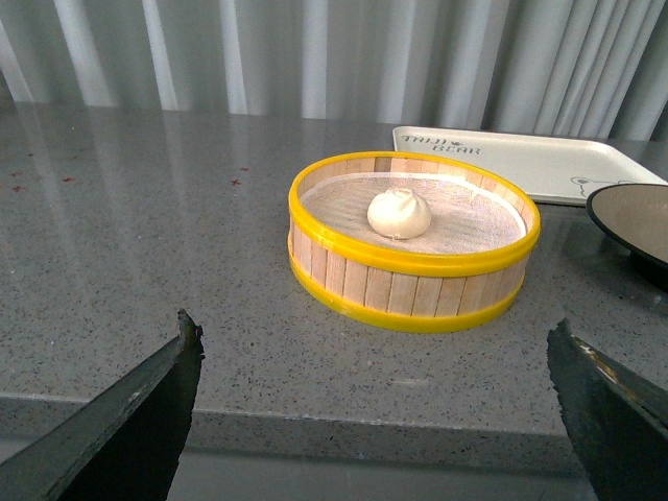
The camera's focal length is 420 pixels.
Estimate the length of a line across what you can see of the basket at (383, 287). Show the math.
Physical span ≈ 18.8 cm
Edge pixels: (289, 232), (529, 252)
Span in the image = √((529 - 289)² + (252 - 232)²) = 241 px
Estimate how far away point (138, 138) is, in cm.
67.5
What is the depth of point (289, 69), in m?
0.790
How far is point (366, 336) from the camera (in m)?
0.307
